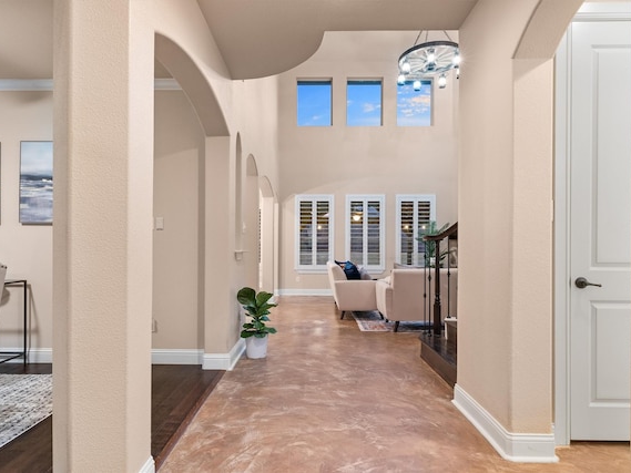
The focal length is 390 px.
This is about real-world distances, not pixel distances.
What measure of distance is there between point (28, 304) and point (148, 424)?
2.77 metres

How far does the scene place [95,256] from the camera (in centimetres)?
163

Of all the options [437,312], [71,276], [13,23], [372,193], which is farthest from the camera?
[372,193]

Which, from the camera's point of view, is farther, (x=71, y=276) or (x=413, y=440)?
(x=413, y=440)

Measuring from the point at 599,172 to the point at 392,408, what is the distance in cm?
200

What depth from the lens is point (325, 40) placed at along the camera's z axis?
839 cm

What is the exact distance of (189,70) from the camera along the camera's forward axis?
2.64 meters

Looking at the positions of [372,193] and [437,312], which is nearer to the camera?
[437,312]

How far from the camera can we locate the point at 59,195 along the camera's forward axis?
5.35 ft

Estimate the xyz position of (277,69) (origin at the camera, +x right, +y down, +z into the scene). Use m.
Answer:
(-0.36, -1.57, 3.66)

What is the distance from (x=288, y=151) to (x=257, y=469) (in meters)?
7.91

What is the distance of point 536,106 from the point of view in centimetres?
219

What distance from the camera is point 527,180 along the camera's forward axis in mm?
2198

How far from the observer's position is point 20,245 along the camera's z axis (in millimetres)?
3813

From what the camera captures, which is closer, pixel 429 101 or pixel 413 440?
pixel 413 440

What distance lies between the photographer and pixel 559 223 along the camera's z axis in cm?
228

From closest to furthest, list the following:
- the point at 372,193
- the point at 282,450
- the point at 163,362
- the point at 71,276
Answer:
the point at 71,276, the point at 282,450, the point at 163,362, the point at 372,193

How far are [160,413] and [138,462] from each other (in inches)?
34.8

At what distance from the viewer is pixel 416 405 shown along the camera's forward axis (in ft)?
9.35

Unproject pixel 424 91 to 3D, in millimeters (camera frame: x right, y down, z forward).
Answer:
(2596, -3480, 9426)

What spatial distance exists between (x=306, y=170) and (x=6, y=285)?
21.6 ft

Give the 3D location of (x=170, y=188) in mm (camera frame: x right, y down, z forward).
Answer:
(-1415, -464, 3767)

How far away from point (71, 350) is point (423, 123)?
9.16m
